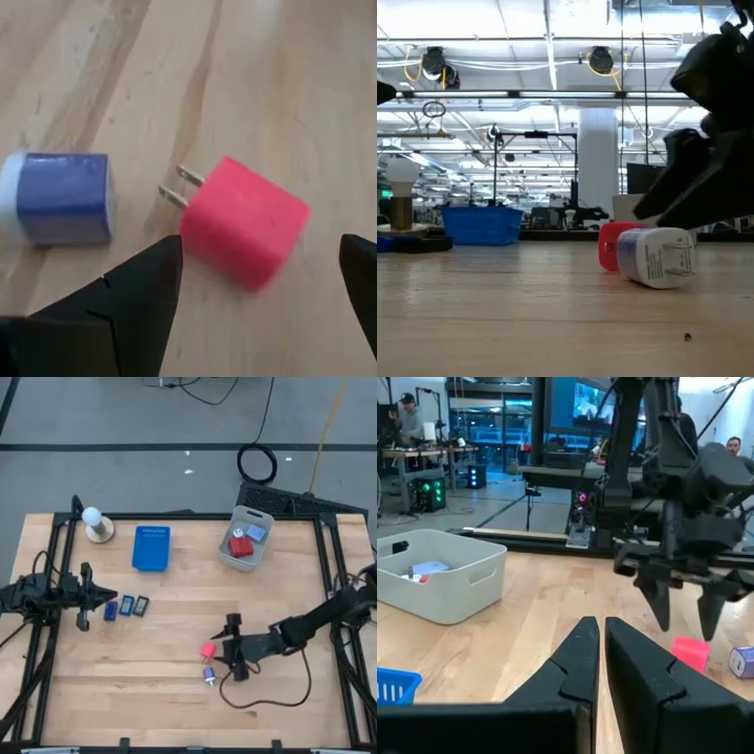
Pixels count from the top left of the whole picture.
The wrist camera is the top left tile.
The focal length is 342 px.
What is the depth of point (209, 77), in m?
0.206
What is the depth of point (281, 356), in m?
0.127
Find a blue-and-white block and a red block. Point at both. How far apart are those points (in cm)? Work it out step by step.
Blue-and-white block: pixel (56, 199), depth ≈ 11.6 cm
Red block: pixel (245, 236), depth ≈ 11.7 cm
Difference in the image plane ≈ 6.6 cm
Depth difference = 11.7 − 11.6 = 0.1 cm
Straight-line distance = √(difference in the image plane² + depth difference²) = √(6.6² + 0.1²) = 6.6 cm
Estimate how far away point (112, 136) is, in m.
0.169
